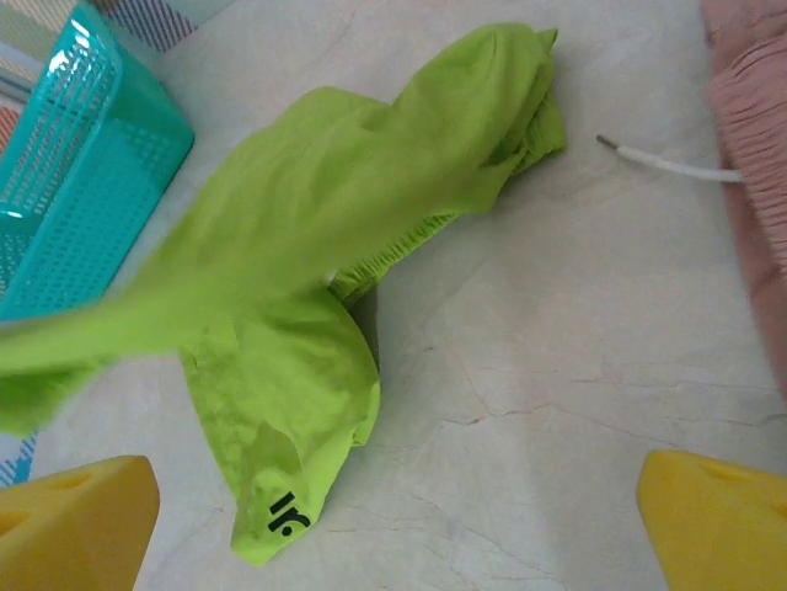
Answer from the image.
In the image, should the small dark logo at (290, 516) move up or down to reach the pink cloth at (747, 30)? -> up
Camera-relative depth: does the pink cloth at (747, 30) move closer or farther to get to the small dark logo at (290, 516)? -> farther
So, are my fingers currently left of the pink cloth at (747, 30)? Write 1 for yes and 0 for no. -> 1
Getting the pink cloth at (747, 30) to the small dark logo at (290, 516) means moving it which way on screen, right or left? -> left
